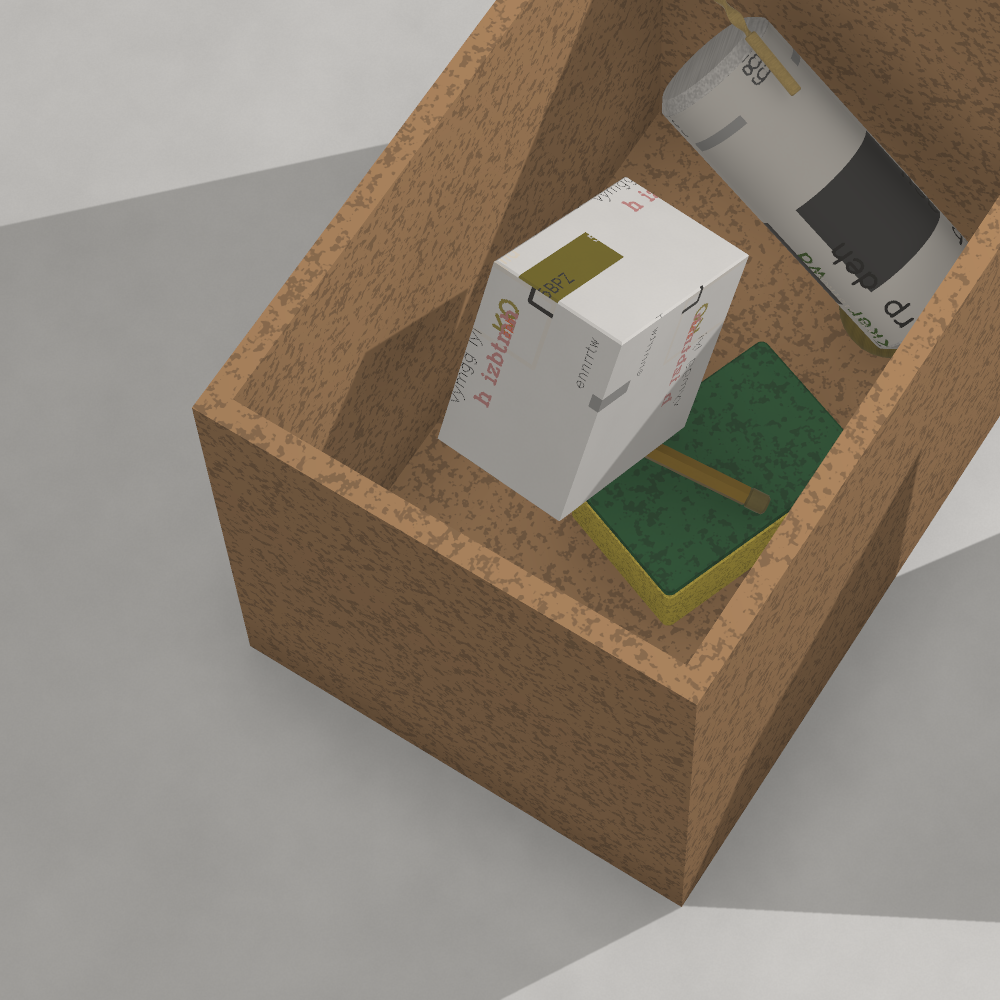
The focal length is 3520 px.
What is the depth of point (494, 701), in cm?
126.5
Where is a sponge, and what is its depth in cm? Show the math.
Position in the image: (696, 523)
Opposite edges: (624, 577), (809, 391)
Apparent size = √((809 − 624)² + (577 − 391)²) = 262 px
Actual size ≈ 10.3 cm
Depth = focal length × actual size / apparent size = 3520 × 10.3 / 262 = 138.4 cm
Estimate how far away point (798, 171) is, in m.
1.326
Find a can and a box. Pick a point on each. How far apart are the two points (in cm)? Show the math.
Can: at (815, 180), depth ≈ 132.8 cm
Box: at (590, 346), depth ≈ 125.5 cm
Gap in the image plane ≈ 10.9 cm
Depth gap = 132.8 − 125.5 = 7.3 cm
Total distance = √(gap in the image plane² + depth gap²) = √(10.9² + 7.3²) = 13.1 cm
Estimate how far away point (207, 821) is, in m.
1.362
